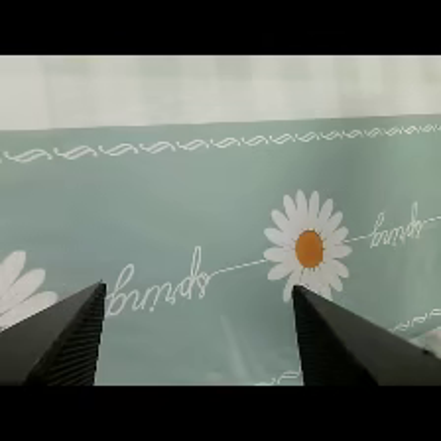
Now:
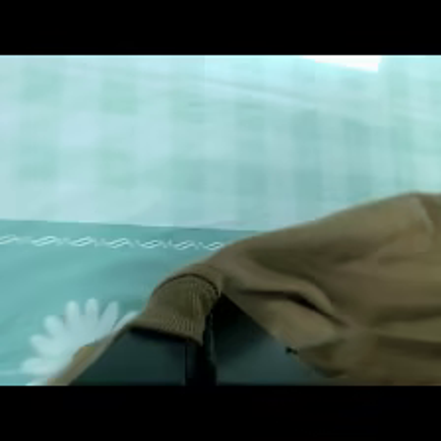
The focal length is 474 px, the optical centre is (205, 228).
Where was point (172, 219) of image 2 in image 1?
[45, 115]
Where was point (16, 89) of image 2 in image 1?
out of view
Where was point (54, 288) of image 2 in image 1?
out of view
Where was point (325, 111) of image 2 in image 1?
out of view
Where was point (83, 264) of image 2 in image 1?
out of view
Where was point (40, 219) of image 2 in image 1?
out of view
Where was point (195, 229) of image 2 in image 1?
[82, 126]
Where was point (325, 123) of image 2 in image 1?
out of view
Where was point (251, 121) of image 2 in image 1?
out of view
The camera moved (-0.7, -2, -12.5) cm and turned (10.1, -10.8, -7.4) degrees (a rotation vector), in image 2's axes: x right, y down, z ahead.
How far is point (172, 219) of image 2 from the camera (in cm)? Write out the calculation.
Match in image 1: (45, 115)
Lens distortion: small
Without the rotation = (45, 115) rotated by (-10.1, 10.8, 7.4) degrees = (152, 191)
Disparity in y = 191 − 219 = -28 px
Pixels from centre = 191 − 228 = -37 px
Depth = (focal length × move down − pixels from centre × move ahead) ÷ disparity = (474 × (-2) − (-37) × (-12.5)) ÷ (-28) = (-948 − 462.5) ÷ (-28) = -1410.5 ÷ (-28) = 50.4 cm
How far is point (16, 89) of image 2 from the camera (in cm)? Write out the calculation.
Match in image 1: out of view, so can't triangulate
Estimated depth ≈ 46.1 cm
